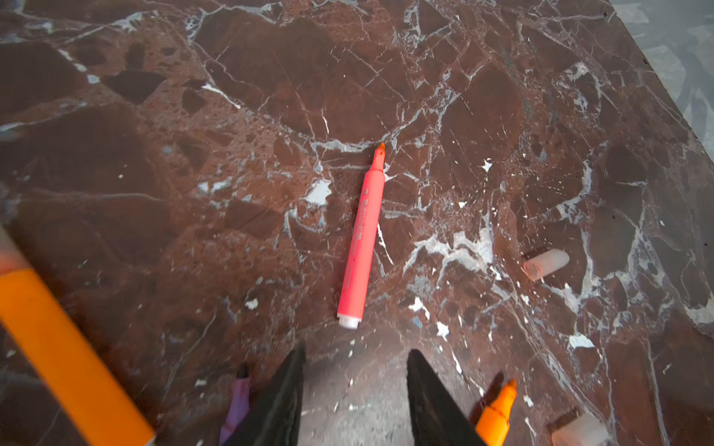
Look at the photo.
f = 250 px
If the picture were mirrored horizontally, on which side of the pink pen at pixel (350, 310) would the orange pen at pixel (90, 395) show up, left or right?
(A) left
(B) right
(B) right
Suppose a hand presses on the camera-view left side of the orange pen at pixel (90, 395) and shoves it sideways; will the orange pen at pixel (90, 395) go toward the gripper or away from the gripper?
(A) away from the gripper
(B) toward the gripper
(B) toward the gripper
